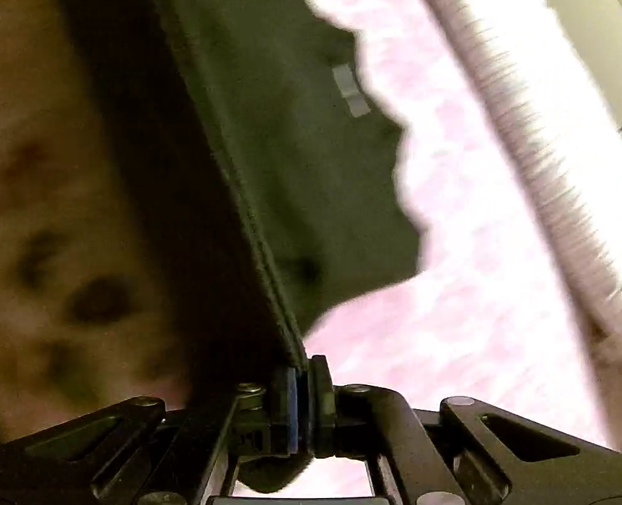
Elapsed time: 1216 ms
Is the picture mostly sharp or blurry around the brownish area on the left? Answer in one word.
Blurry

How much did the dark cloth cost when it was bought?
The photo doesn't show its price, so I can't tell.

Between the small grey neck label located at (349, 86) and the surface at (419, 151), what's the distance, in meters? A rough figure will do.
0.15

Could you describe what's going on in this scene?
A black gripper is pinching the edge of a dark piece of fabric that looks like a garment. Behind it is a bright pink and white surface, with a shiny, pale, ribbed strip running along the right. The left side is a dim, brownish, out-of-focus area with darker spots.

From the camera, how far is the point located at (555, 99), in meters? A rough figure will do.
0.84

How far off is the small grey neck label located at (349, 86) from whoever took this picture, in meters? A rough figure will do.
0.59

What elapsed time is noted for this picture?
The noted elapsed time is 1216 ms.

